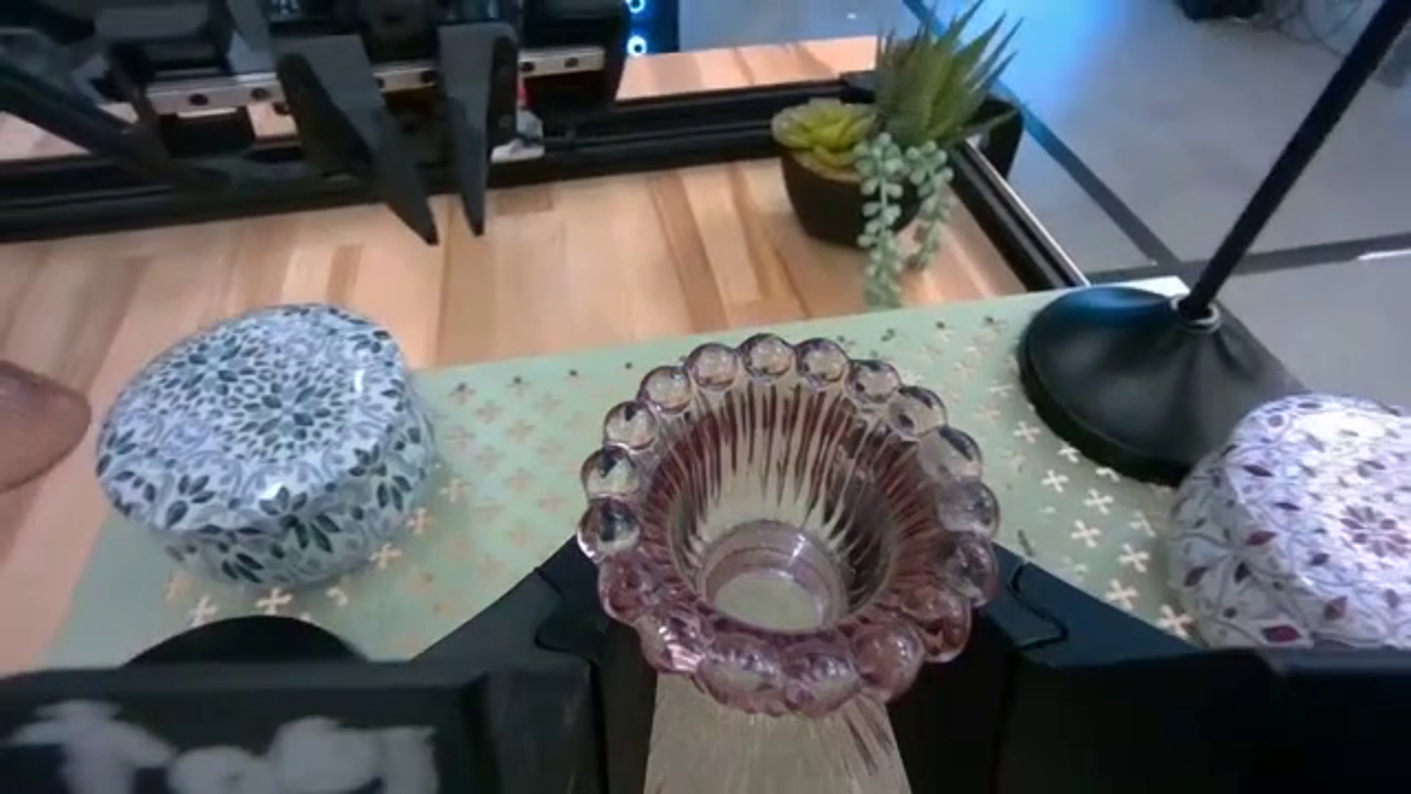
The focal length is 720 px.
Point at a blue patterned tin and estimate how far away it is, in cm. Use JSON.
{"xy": [261, 444], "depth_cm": 14.3}
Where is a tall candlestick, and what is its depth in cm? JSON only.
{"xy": [1147, 376], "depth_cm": 18.4}
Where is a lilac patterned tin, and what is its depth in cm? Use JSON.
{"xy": [1290, 554], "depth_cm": 12.7}
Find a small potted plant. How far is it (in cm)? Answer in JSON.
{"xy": [894, 133], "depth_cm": 40.6}
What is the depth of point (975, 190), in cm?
48.7
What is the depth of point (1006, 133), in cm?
52.6
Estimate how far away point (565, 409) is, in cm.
20.1
